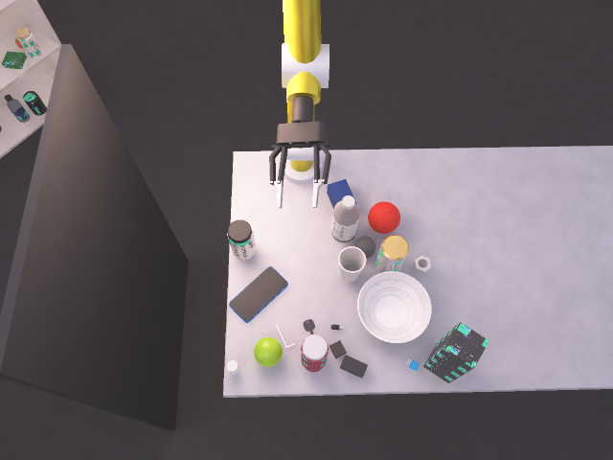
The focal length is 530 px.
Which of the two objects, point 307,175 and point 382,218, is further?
point 307,175

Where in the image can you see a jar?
(241, 240)

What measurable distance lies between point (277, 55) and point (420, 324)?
195.0cm

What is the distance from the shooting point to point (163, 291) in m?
1.864

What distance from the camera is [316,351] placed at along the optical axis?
3.702 ft

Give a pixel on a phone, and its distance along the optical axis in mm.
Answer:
[258,294], 1321 mm

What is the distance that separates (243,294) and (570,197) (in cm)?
92.7

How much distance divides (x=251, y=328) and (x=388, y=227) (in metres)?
0.427

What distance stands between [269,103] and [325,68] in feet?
5.518

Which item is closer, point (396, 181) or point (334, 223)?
point (334, 223)

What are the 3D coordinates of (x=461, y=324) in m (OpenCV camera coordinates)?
(0.320, 0.195, 1.089)

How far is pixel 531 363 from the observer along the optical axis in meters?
1.262

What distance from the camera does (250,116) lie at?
8.585ft

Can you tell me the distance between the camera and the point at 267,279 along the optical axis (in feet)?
4.391

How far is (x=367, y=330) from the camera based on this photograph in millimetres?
1294

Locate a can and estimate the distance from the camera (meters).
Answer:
(392, 254), 1.246 meters

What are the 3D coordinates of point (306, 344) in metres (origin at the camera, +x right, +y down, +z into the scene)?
(-0.001, 0.246, 1.134)

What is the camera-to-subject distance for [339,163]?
1493 millimetres

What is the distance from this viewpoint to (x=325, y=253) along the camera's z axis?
137.8 cm

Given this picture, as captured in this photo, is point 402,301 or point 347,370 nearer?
point 347,370

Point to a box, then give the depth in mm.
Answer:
(456, 353), 1064 mm
